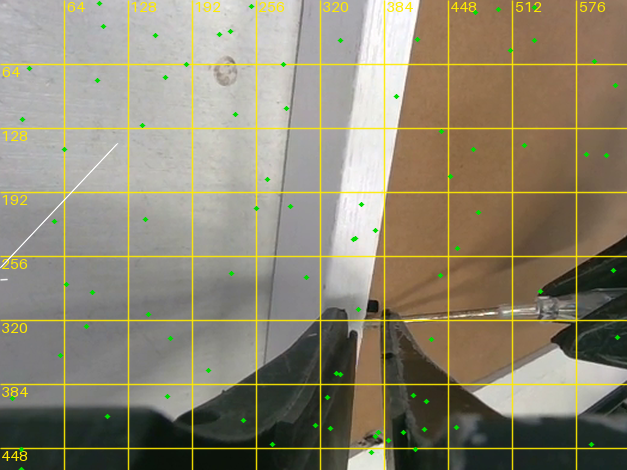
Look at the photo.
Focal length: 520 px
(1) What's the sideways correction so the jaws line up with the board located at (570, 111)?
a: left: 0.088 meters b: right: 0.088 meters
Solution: b
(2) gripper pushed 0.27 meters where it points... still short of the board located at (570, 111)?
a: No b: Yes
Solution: a
